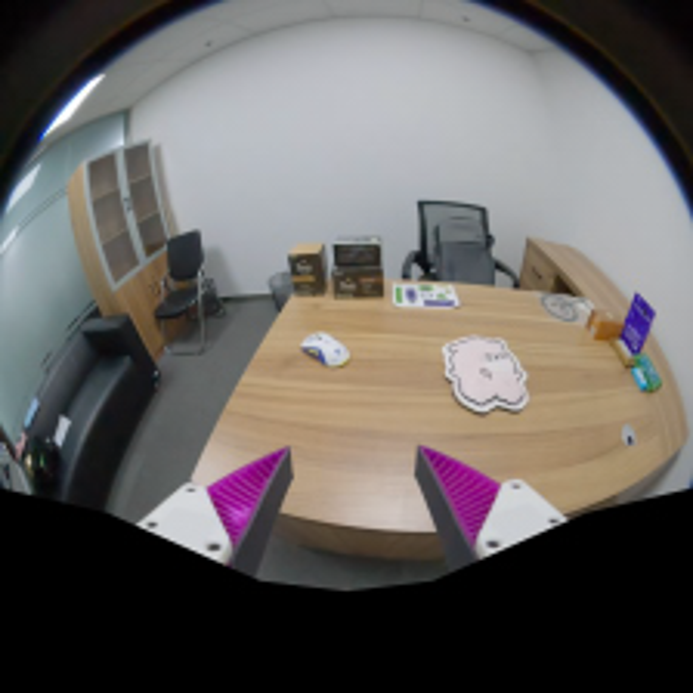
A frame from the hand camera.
Query: distance from camera to the spot at pixel <388, 357>? A rough figure will do.
Result: About 48 cm from the camera.
Query: Is the spot at pixel <372, 360> more than 110 cm from where the picture was taken?
Result: Nope.
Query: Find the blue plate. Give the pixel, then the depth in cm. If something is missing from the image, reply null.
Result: null
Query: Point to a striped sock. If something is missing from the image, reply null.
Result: null
Query: How far away does the white mouse sit from the point where this was shot? A rough figure will do. If something is missing from the image, reply null.
Result: Around 49 cm.
